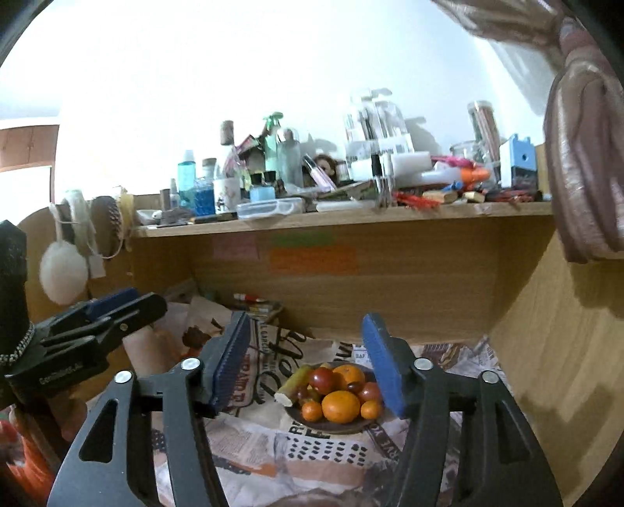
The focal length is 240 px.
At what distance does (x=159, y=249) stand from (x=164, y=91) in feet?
1.831

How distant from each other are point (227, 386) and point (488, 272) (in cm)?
51.9

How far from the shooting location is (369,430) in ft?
1.000

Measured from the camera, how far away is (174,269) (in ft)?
1.902

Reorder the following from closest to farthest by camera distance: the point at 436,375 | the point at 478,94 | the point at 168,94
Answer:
1. the point at 436,375
2. the point at 478,94
3. the point at 168,94

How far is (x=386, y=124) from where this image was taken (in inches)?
14.71

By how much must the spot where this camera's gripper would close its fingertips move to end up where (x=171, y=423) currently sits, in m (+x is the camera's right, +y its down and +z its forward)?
(-0.039, 0.010, -0.081)

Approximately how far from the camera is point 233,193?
0.353 m

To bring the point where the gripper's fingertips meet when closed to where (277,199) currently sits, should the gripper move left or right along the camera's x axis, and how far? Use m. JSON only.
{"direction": "left", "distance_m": 0.039}

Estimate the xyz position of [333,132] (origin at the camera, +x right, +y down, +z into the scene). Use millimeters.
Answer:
(59, -268, 460)

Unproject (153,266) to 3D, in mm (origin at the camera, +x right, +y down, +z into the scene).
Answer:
(-375, 21, 508)

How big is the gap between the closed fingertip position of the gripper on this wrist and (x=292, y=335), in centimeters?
38.4

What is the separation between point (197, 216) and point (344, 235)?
0.952 ft

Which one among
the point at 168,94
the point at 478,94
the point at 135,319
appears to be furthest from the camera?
the point at 168,94

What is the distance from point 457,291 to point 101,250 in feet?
2.414

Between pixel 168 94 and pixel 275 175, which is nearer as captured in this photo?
pixel 275 175

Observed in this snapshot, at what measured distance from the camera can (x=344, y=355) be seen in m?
0.515

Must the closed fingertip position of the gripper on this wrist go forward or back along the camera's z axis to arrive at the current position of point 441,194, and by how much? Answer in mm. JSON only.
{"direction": "forward", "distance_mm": 101}

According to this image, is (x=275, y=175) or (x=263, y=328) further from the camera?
(x=263, y=328)

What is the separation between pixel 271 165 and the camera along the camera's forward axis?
42.8cm

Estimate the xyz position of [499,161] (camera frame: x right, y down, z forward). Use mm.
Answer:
(318, -159, 275)

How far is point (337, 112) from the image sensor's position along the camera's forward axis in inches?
17.49

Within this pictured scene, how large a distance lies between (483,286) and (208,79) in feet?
2.896

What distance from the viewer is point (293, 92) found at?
45.9cm

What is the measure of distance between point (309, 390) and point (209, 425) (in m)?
0.193

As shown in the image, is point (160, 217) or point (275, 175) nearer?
point (275, 175)

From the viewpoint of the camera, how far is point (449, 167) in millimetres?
267
